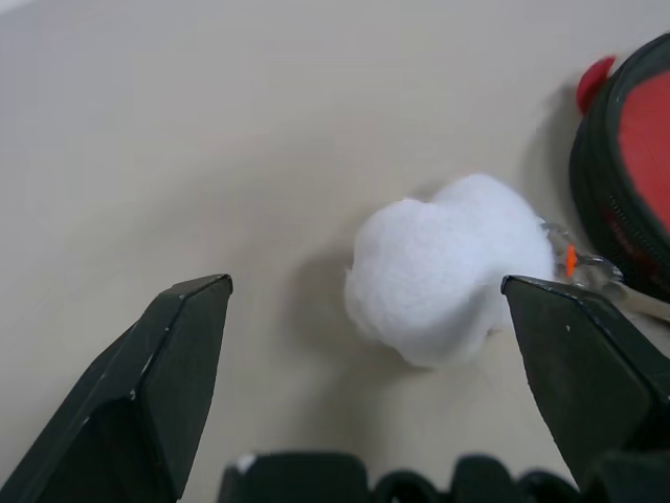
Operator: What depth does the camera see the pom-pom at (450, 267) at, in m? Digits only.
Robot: 0.109
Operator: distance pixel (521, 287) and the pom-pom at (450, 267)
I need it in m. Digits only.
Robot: 0.019
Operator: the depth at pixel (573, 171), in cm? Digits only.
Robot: 17.3
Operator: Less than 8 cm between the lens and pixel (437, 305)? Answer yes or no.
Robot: No
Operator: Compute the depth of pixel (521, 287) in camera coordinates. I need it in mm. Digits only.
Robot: 96
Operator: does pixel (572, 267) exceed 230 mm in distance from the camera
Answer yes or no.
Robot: No
